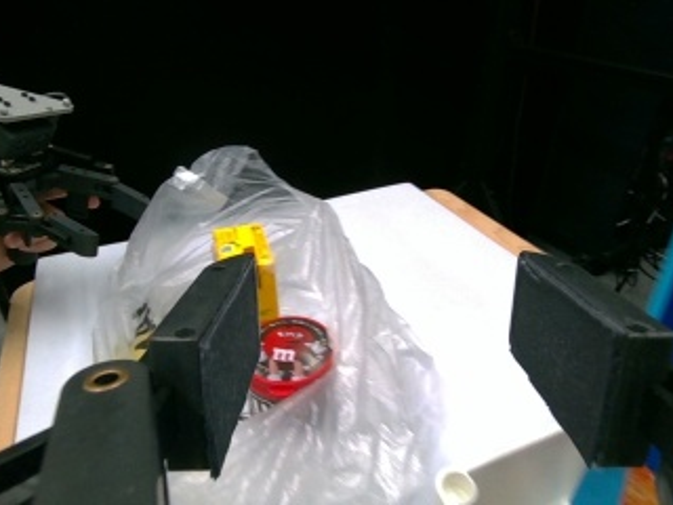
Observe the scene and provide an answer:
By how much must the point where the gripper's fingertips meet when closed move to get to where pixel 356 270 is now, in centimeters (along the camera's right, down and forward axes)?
(0.4, 0.5, 23.3)

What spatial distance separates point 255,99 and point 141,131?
289 mm

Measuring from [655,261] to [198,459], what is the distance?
79.60 inches

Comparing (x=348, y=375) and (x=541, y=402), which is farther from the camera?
(x=541, y=402)

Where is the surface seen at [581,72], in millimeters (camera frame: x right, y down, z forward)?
(625, -459, 1147)

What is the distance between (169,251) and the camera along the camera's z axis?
41.7cm

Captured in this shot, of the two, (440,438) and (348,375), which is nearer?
(348,375)

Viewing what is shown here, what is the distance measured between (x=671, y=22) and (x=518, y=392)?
1373 mm

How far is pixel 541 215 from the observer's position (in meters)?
1.704

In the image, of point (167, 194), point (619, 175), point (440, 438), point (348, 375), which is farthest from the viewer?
point (619, 175)

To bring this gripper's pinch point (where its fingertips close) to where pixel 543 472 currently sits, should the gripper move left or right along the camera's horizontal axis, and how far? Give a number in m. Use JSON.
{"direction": "right", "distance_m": 0.108}

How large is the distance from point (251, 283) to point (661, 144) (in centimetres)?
179.9

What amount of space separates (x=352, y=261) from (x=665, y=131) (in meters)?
1.593

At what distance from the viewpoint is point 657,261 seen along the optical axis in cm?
168.3

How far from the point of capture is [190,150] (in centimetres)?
114.7

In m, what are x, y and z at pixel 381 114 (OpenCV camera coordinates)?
(0.138, -0.419, 1.387)

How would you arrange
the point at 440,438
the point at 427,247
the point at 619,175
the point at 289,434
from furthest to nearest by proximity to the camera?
the point at 619,175, the point at 427,247, the point at 440,438, the point at 289,434

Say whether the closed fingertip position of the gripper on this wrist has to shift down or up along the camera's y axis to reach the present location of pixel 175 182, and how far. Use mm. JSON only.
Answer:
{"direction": "up", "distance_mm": 65}

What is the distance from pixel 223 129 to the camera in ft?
3.824

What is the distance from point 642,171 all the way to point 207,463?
5.758 ft

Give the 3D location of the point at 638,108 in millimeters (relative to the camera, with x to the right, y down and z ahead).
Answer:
(918, -438, 1362)

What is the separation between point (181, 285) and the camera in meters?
0.432

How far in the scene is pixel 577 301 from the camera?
77 mm

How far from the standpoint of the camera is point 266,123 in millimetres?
1219

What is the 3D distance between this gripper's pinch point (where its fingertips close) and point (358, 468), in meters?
0.152

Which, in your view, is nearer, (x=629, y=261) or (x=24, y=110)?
(x=24, y=110)

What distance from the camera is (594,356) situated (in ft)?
0.239
